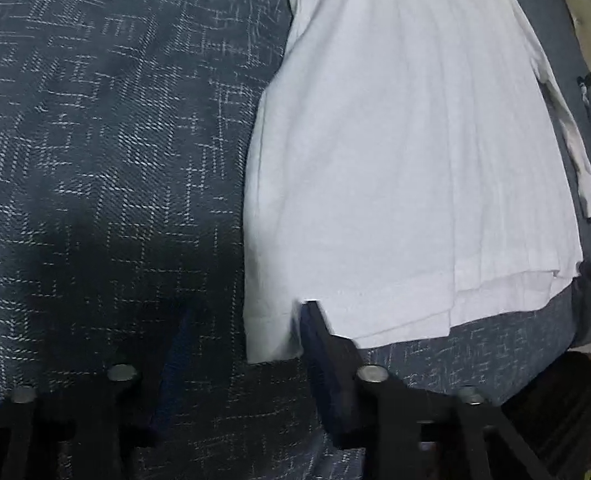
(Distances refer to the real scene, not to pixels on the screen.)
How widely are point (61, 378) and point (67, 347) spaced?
12 millimetres

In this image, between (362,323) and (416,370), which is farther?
(416,370)

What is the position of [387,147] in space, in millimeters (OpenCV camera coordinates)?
(47, -45, 164)

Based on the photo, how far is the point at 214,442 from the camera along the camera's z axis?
0.117 meters

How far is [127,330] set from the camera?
0.343ft

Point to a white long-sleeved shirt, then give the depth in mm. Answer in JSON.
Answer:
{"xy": [399, 116], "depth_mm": 172}

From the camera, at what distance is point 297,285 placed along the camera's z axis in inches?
5.17

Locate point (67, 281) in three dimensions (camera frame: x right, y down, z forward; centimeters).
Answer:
(-7.4, 1.5, 9.5)

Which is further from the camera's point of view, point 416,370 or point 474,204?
point 474,204

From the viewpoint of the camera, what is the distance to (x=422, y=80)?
191mm

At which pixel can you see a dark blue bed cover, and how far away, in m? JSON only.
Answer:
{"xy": [22, 145], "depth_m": 0.089}

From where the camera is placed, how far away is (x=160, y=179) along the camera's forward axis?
11.7cm

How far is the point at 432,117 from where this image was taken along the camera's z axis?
18.9 centimetres

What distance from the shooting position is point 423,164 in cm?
17.5

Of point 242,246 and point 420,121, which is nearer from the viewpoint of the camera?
point 242,246

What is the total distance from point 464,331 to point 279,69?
190mm

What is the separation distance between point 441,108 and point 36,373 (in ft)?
0.820

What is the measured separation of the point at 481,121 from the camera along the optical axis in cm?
23.4

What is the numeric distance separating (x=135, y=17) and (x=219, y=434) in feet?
0.594
